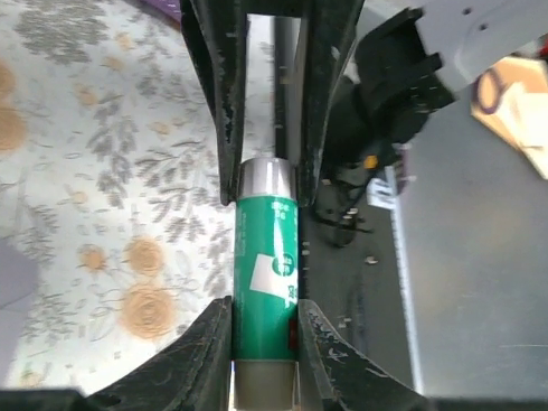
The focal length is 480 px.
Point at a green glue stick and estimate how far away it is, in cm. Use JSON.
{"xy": [267, 214], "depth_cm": 14.1}
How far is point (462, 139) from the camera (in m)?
0.66
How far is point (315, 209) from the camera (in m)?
0.46
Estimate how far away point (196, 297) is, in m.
0.37
